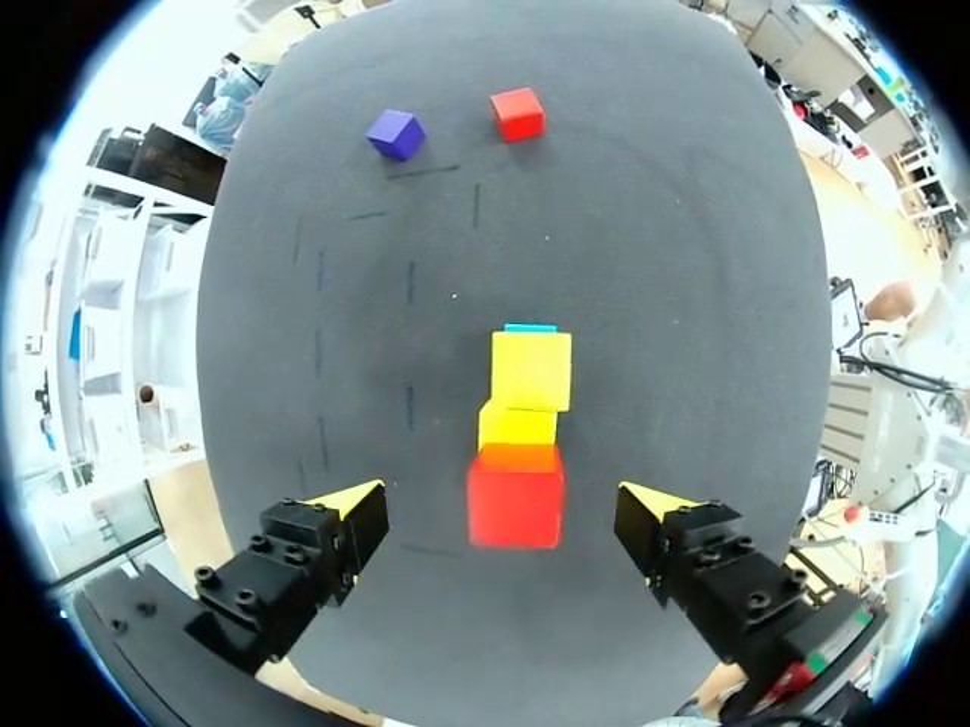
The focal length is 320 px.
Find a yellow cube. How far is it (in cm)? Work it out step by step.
Position in the image: (531, 362)
Edges: (491, 371), (570, 371)
Span in the image = 570 − 491 = 79 px
Physical span ≈ 3.1 cm
Distance from the camera = focal length × physical span / span in the image = 320 × 3.1 / 79 = 12.6 cm
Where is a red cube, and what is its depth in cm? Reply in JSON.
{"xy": [517, 480], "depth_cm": 9.5}
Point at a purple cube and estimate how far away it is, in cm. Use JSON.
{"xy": [396, 135], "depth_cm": 17.9}
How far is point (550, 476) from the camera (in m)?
0.094
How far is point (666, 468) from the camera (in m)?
0.205
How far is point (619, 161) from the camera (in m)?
0.194
